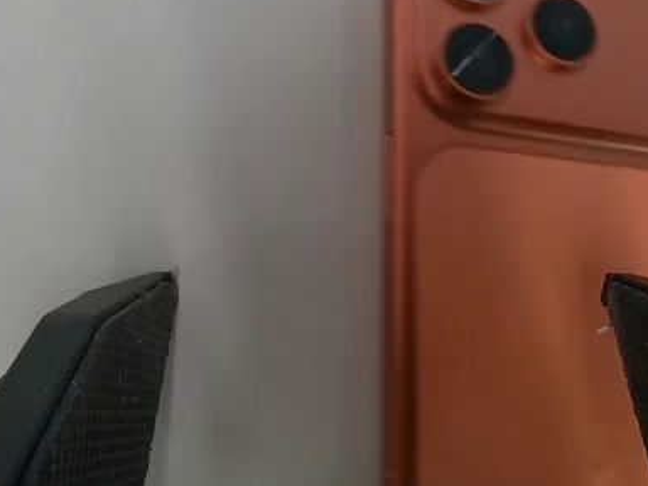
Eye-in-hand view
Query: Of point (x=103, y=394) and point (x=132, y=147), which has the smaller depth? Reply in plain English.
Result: That's point (x=103, y=394).
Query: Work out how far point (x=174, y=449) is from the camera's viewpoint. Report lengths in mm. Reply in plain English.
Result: Around 100 millimetres.
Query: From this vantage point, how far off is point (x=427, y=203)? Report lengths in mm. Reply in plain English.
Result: Looks like 110 millimetres.
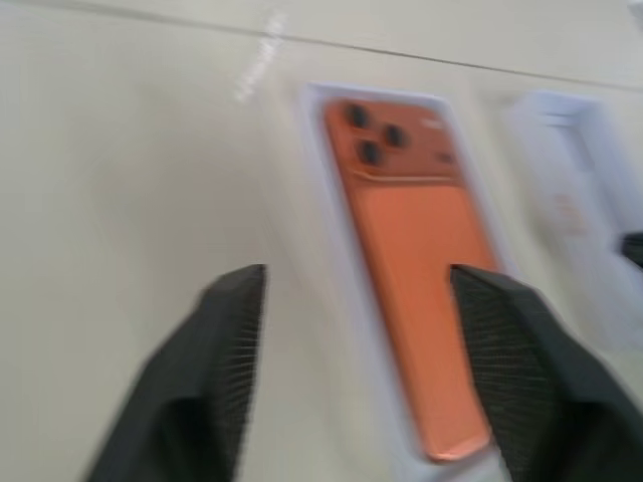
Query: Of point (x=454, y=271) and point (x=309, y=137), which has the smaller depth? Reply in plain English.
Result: That's point (x=454, y=271).
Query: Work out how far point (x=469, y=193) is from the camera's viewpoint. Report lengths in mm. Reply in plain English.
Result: Around 214 millimetres.
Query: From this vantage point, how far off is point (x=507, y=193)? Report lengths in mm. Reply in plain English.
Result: Looks like 264 millimetres.
